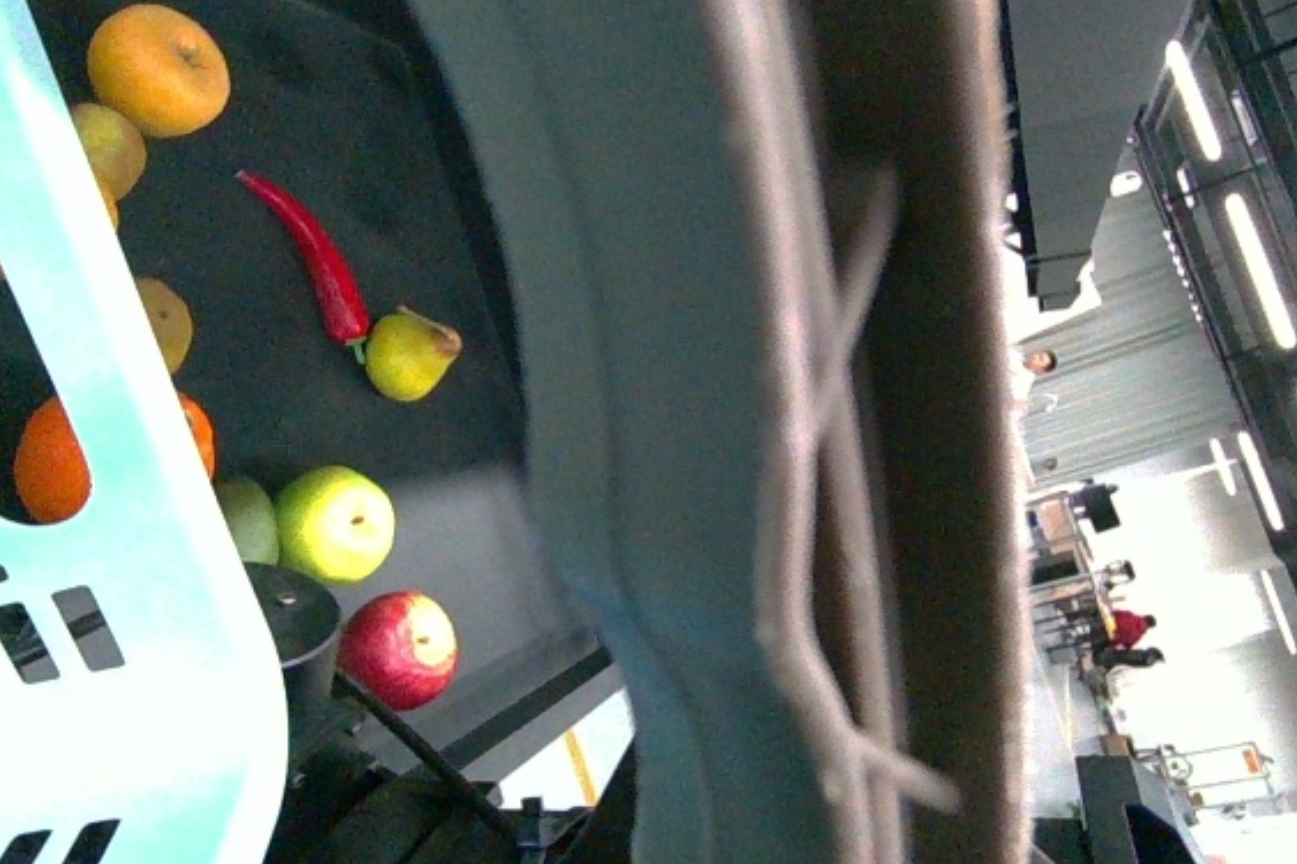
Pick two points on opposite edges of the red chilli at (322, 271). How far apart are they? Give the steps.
Physical span ≈ 13.9 cm
Opposite edges: (270, 181), (363, 342)
Apparent span = sqrt((363 - 270)^2 + (342 - 181)^2) = 186 px
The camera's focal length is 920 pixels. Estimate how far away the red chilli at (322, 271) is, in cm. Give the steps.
Distance from the camera = focal length * physical span / apparent span = 920 * 13.9 / 186 = 68.8 cm
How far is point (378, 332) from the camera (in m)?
0.731
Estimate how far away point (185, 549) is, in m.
0.207
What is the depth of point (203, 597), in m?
0.211
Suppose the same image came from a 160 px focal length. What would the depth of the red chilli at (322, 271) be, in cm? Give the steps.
Distance from the camera = focal length * physical span / apparent span = 160 * 13.9 / 186 = 12.0 cm
